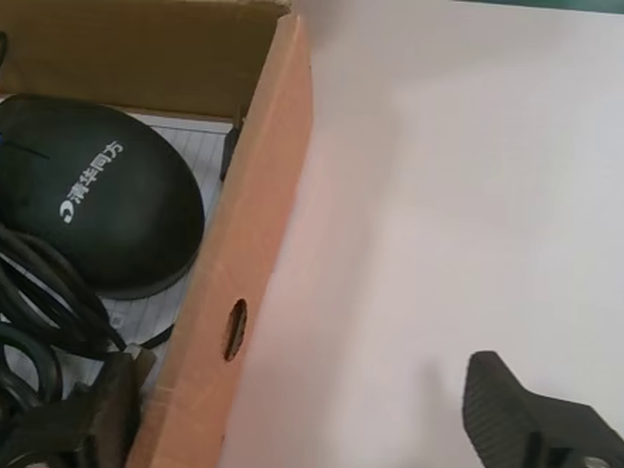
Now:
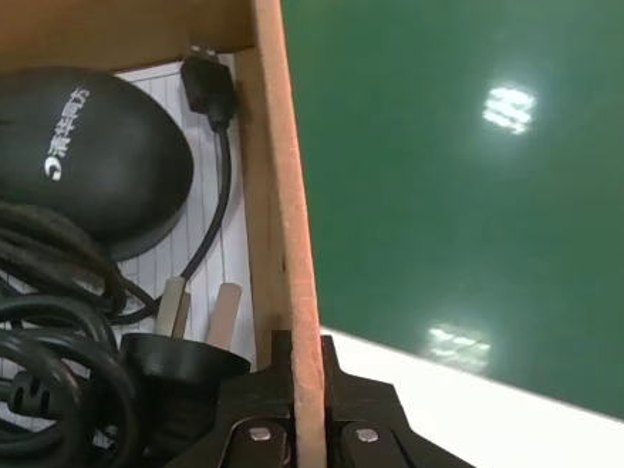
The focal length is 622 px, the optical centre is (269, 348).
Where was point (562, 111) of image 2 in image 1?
out of view
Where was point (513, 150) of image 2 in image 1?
out of view
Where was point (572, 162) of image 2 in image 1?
out of view
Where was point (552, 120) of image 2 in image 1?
out of view
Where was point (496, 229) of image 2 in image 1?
out of view
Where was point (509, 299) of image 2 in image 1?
out of view
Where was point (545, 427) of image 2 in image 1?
out of view
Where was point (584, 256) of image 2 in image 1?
out of view
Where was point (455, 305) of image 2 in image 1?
out of view
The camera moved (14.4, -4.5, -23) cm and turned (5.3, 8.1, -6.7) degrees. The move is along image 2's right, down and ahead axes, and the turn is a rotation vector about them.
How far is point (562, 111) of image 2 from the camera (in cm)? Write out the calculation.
Match in image 1: out of view, so can't triangulate
Depth ≈ 42.4 cm
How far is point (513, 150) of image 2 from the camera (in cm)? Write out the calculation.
Match in image 1: out of view, so can't triangulate
Depth ≈ 41.6 cm
